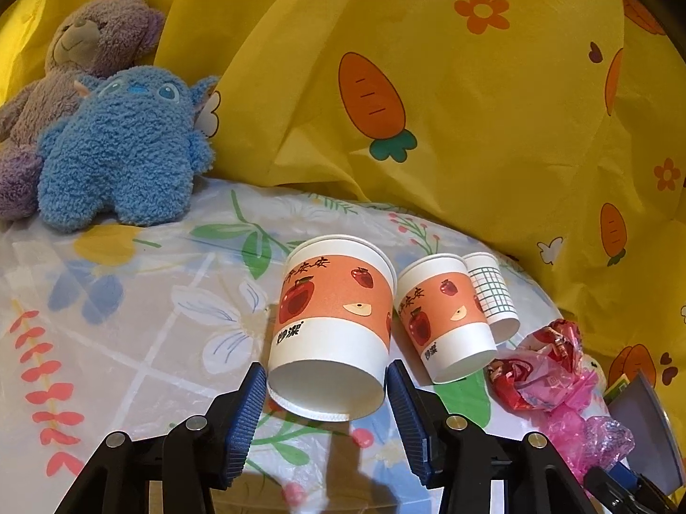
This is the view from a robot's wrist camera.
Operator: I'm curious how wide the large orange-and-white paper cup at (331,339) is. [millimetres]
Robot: ~52 mm.
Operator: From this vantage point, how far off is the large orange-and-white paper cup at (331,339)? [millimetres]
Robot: ~110 mm.
